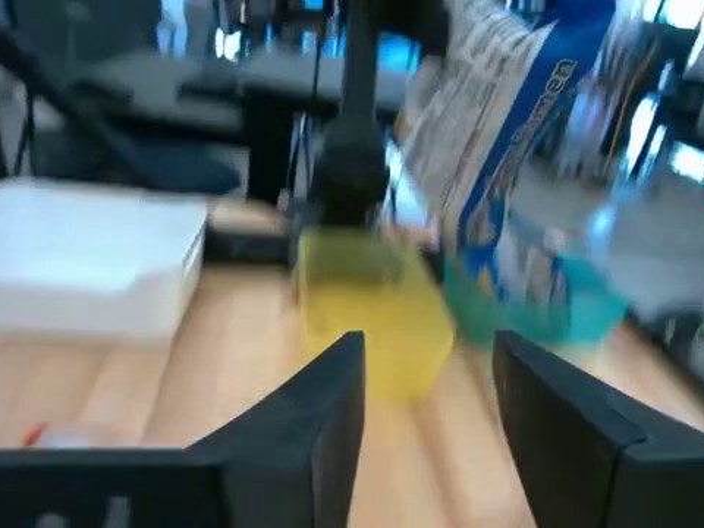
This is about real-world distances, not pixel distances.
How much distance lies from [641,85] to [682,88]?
332 millimetres

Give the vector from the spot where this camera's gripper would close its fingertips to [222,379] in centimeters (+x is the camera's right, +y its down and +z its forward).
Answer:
(-12.7, 7.7, 30.0)

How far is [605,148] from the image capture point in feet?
13.573

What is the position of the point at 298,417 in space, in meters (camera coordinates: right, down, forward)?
(-0.007, 0.021, 0.067)

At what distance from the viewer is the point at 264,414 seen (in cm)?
6.8

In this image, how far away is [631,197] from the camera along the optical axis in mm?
3937

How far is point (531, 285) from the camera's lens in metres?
0.469

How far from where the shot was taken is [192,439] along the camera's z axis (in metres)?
0.352

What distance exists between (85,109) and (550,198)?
11.912ft

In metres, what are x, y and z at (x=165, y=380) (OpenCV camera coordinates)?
(-0.151, 0.095, 0.398)

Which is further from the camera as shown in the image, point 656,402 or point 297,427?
point 656,402

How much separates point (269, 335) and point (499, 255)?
236mm

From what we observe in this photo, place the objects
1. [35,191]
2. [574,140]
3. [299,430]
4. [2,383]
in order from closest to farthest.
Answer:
[299,430]
[2,383]
[35,191]
[574,140]

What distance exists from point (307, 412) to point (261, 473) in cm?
2.2

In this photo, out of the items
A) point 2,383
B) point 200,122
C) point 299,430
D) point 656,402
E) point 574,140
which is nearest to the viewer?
point 299,430

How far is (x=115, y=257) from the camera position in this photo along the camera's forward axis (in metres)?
0.516

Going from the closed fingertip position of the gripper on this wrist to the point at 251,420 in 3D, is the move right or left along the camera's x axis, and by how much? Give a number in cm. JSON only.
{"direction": "left", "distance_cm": 3.3}

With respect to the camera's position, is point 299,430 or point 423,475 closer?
point 299,430

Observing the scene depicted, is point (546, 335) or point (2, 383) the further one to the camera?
point (546, 335)

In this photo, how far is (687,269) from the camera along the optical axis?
2808 mm

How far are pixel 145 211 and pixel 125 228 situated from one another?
0.097 ft

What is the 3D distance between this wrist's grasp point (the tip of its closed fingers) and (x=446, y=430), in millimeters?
311

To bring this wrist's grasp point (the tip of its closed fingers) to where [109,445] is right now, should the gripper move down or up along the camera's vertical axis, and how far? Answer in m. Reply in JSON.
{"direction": "down", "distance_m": 0.106}

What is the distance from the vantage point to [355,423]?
87 mm

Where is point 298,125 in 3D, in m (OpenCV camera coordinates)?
(-0.095, -0.251, 0.873)

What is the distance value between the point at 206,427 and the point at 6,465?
13.93 inches

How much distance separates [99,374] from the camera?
1.293ft
